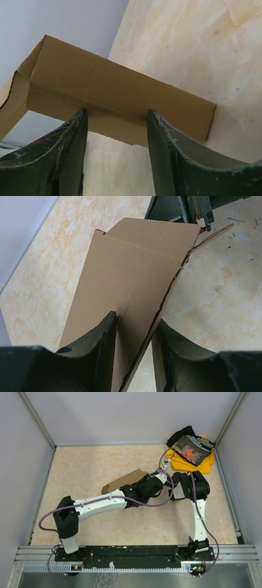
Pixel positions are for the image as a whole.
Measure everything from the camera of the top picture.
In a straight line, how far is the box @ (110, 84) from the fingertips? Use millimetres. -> About 20 millimetres from the box @ (110, 84).
